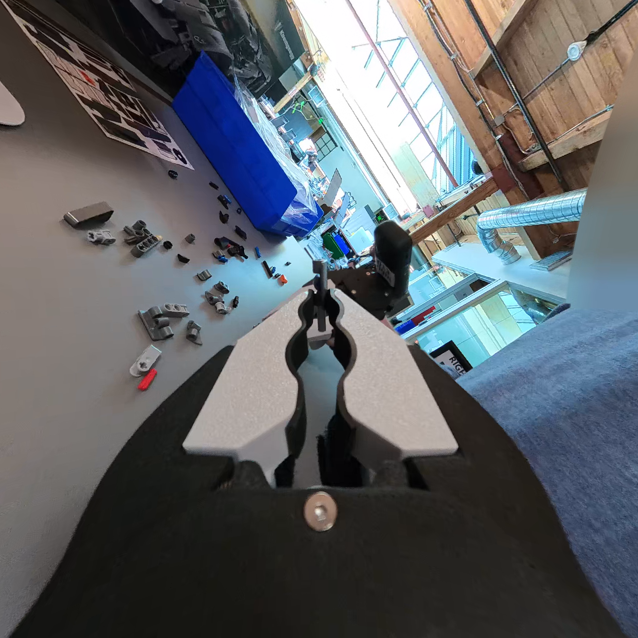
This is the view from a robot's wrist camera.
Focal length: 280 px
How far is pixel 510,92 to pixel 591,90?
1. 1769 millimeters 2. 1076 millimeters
2

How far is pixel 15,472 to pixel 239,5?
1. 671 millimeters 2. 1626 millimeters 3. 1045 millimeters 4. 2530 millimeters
1

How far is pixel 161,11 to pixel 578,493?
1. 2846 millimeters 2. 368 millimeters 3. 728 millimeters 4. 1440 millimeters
3

